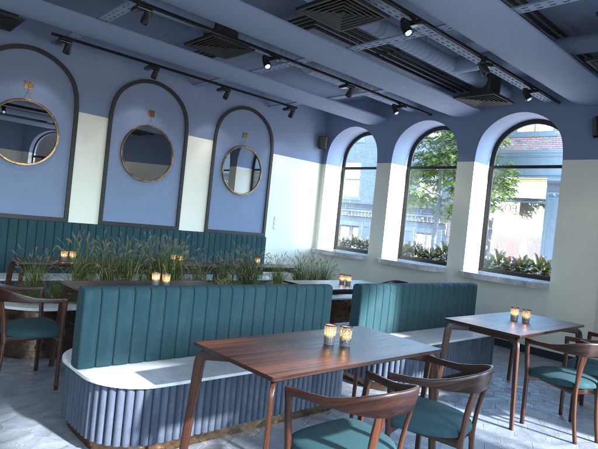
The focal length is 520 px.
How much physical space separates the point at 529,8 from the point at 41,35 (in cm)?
585

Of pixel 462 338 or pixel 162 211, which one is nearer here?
pixel 462 338

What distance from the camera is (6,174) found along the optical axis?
6607 millimetres

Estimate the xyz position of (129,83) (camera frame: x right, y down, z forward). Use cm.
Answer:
(-248, -206, 758)

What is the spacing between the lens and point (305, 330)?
4.43 metres

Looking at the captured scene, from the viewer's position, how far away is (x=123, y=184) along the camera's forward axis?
7.65m

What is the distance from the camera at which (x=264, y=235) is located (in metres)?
9.49

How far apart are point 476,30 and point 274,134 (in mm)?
5222

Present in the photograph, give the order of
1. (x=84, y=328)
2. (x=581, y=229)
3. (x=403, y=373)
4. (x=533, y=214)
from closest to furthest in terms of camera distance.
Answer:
(x=84, y=328) → (x=403, y=373) → (x=581, y=229) → (x=533, y=214)

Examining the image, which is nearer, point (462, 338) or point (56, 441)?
point (56, 441)

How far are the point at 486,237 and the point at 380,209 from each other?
1.88 m

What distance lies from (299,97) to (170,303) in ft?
17.1

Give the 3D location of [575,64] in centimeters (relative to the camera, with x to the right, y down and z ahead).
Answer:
(293, -170, 549)

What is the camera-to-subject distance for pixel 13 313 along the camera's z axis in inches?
182

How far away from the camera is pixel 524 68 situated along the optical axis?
18.5ft

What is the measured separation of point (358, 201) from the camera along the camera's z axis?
10.3 meters

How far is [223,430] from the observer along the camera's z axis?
3468 millimetres

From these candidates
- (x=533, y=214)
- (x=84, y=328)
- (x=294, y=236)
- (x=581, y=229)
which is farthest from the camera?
(x=294, y=236)

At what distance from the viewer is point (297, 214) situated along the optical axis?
1005 centimetres

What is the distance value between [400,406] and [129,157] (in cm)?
641

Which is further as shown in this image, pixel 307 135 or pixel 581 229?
pixel 307 135

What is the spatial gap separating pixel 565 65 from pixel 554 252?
2.64 meters

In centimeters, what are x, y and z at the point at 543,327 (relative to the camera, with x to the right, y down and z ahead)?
(222, 94, 470)
